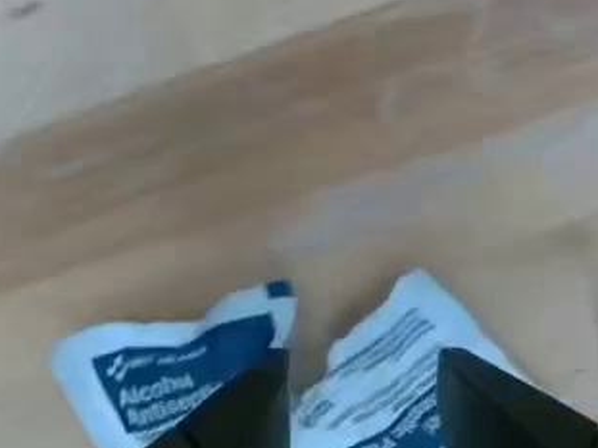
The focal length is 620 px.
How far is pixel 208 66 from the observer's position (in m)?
0.097

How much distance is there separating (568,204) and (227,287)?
6.2 cm

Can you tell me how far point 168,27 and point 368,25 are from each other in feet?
0.098

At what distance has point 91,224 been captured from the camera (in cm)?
10.6

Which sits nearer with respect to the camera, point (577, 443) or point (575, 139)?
point (577, 443)

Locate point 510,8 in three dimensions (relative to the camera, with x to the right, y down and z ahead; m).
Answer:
(0.032, -0.032, 0.095)

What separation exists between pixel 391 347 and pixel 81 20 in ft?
0.250

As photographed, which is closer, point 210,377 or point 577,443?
point 577,443

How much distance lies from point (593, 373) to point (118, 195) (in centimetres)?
9.7

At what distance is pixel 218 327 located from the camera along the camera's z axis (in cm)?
11.3

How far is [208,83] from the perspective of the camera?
0.098 metres

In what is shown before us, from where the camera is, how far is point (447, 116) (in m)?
0.101

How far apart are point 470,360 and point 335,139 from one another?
42 mm

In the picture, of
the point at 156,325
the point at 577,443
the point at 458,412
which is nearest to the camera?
the point at 577,443

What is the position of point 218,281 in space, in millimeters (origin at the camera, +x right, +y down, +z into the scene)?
(-14, 10, 111)

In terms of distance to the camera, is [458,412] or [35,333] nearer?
[458,412]

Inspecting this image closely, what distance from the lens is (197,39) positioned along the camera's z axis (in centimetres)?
9.6

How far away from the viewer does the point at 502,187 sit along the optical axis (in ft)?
0.349

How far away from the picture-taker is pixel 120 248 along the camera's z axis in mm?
108

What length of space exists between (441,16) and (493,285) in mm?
48

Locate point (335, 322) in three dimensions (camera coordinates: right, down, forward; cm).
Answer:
(0.7, 1.8, 11.5)

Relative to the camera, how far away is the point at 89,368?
0.380 ft

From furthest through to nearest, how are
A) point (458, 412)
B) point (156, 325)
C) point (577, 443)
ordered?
point (156, 325) > point (458, 412) > point (577, 443)
